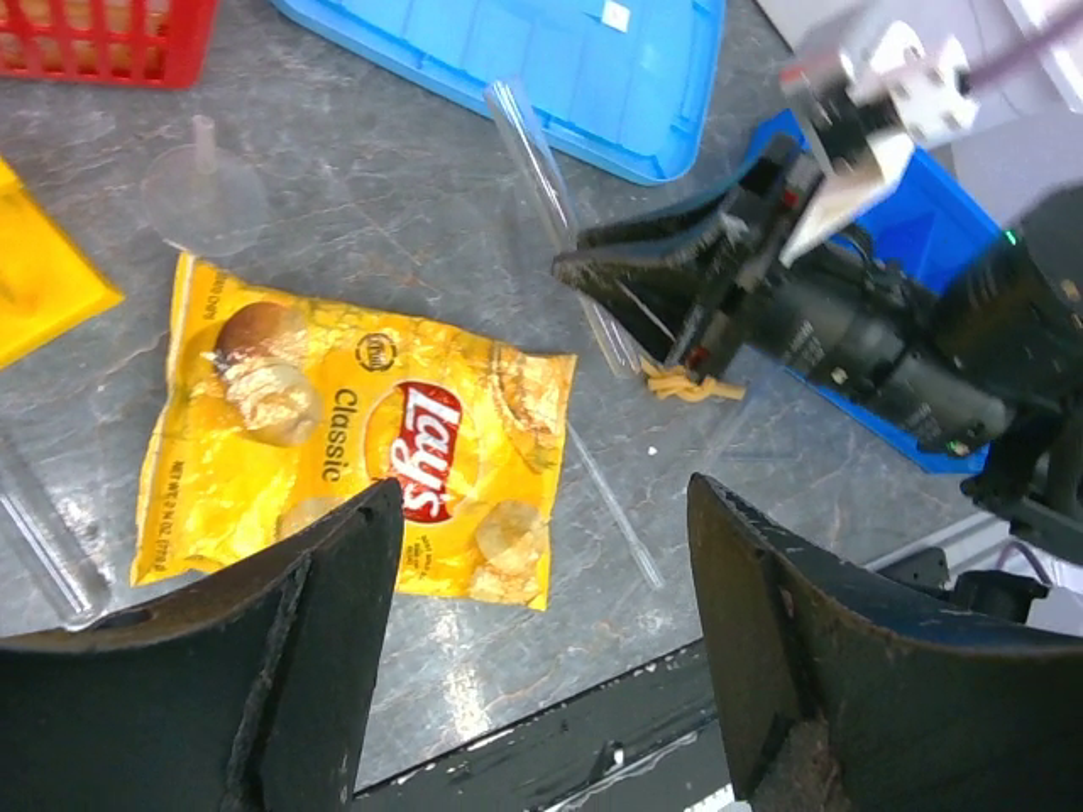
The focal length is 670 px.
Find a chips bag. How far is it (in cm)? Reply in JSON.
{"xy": [302, 401], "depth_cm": 37.0}
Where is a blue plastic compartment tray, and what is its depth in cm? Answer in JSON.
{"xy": [618, 97], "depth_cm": 50.0}
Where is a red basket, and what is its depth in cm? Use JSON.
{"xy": [137, 43], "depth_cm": 30.7}
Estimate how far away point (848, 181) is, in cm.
22.2
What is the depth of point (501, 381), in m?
0.431
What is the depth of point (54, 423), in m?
0.334
